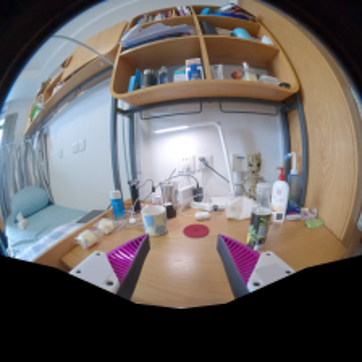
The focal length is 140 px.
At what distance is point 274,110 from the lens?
600mm

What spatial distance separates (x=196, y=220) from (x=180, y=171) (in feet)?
1.00

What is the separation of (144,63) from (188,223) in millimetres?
827

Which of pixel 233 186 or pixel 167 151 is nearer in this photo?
pixel 233 186

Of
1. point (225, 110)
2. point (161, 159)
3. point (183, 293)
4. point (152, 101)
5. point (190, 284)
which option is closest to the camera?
point (183, 293)

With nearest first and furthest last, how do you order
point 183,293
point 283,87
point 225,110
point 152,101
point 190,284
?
point 183,293
point 190,284
point 283,87
point 152,101
point 225,110

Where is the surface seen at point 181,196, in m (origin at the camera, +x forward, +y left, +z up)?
(0.634, 0.000, -0.073)

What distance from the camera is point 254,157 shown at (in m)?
0.53

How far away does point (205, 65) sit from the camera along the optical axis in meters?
0.43

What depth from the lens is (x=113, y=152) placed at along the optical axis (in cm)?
57.4

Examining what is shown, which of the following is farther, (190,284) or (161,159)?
(161,159)

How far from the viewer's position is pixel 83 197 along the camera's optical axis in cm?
92.8

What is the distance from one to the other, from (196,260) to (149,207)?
255 millimetres

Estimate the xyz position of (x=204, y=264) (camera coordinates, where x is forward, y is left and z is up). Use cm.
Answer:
(29.9, -5.5, -20.6)

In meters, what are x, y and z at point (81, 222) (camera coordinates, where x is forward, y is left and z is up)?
(0.713, 0.652, -0.273)

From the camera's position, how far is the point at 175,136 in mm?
733

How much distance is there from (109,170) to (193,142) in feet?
1.85

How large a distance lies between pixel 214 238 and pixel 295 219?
0.35 metres

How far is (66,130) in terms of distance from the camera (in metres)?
0.85

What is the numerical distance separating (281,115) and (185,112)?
0.55 meters

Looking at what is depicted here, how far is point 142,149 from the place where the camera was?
2.553ft

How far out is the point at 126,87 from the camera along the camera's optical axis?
539 mm
